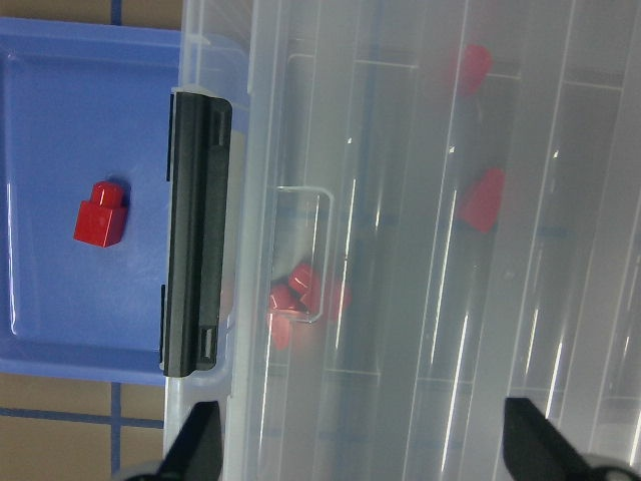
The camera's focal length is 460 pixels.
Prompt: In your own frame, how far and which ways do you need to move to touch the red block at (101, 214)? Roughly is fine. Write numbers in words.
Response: twenty-two centimetres left / five centimetres up / twenty-seven centimetres forward

